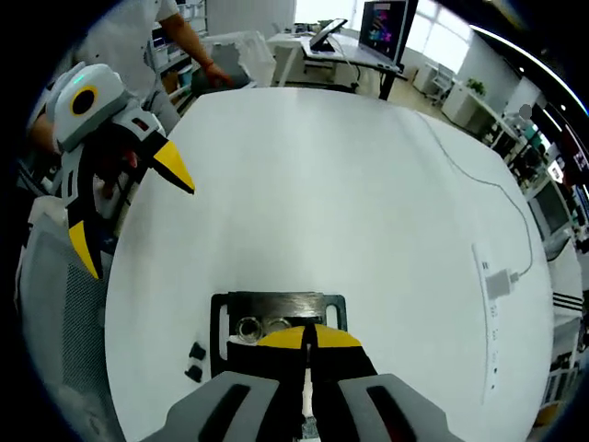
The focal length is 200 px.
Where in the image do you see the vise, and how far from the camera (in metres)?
(220, 313), 0.172 metres

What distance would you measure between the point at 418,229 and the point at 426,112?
320.1 centimetres

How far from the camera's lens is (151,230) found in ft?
0.672

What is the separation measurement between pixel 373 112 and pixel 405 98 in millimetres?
3035

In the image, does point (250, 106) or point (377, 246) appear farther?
point (250, 106)

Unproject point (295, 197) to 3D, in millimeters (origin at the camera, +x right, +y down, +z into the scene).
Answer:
(-10, -46, 246)

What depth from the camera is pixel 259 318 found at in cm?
13.8

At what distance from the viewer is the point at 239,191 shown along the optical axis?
24.3 centimetres

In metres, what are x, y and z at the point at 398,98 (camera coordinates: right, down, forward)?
(1.445, -2.084, 2.208)

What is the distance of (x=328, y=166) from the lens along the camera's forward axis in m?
0.278

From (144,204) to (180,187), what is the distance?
0.550ft

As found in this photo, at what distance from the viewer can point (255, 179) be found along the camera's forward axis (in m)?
0.255

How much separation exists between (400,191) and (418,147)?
0.556 ft

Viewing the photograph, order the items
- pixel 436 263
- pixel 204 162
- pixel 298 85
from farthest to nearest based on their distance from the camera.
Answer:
pixel 298 85, pixel 204 162, pixel 436 263

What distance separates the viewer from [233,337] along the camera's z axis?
127 millimetres

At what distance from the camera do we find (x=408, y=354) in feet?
0.557

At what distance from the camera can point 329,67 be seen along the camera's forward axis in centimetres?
253.4

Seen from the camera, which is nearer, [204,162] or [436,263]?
[436,263]
